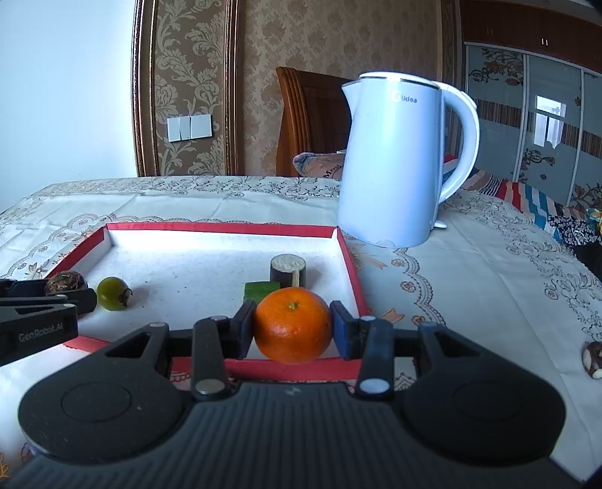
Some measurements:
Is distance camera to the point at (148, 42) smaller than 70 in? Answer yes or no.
Yes.
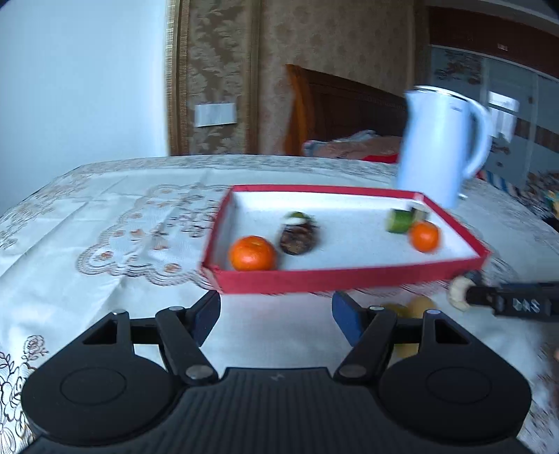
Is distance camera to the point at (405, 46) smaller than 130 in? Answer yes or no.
Yes.
